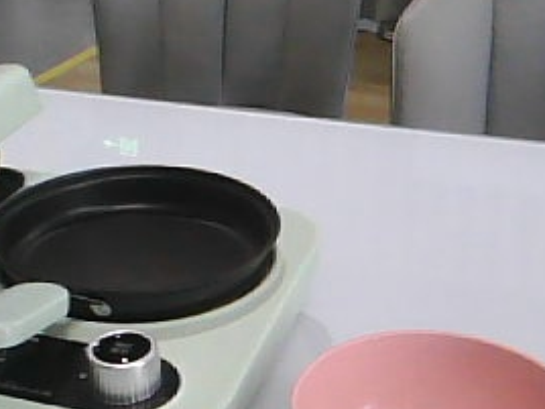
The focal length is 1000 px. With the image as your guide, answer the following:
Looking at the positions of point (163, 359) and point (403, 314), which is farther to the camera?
point (403, 314)

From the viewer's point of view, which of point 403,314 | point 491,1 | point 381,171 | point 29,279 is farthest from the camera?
point 491,1

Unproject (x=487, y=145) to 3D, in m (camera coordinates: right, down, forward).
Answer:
(0.193, -0.053, 0.908)

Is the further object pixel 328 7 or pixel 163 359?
pixel 328 7

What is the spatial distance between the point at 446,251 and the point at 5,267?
1.073 ft

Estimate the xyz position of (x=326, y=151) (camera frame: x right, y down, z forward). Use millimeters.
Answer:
(47, -46, 883)

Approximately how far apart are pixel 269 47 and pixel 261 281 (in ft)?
4.443

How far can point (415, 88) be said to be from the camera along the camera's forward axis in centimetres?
129.9

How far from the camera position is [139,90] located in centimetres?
183.3

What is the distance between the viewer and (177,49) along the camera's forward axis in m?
1.856

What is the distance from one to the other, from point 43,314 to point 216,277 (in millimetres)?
102

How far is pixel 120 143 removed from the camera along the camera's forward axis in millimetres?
888

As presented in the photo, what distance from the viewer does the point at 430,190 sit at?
81.0 centimetres

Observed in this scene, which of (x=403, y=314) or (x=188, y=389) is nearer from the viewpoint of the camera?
(x=188, y=389)

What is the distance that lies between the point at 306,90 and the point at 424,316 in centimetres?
123.4

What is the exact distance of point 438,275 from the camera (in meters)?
0.681

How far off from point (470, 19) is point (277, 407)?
35.12 inches

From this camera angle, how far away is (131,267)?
0.558 m

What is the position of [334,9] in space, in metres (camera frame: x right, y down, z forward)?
(0.106, -0.334, 1.732)

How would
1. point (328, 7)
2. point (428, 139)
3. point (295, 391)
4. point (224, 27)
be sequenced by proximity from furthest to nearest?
point (224, 27)
point (328, 7)
point (428, 139)
point (295, 391)

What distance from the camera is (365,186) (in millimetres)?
815

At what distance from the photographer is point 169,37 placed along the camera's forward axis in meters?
1.846

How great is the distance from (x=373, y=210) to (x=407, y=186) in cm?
5.7
